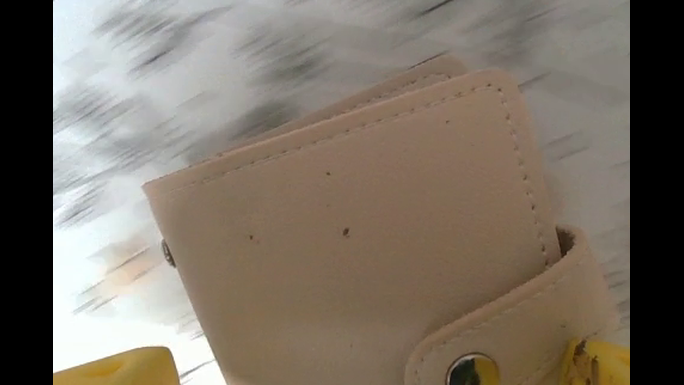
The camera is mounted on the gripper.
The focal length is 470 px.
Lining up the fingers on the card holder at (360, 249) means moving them 0.1 inches to the left and 0.9 inches up.
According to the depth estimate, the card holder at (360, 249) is 3.5 inches from the camera.
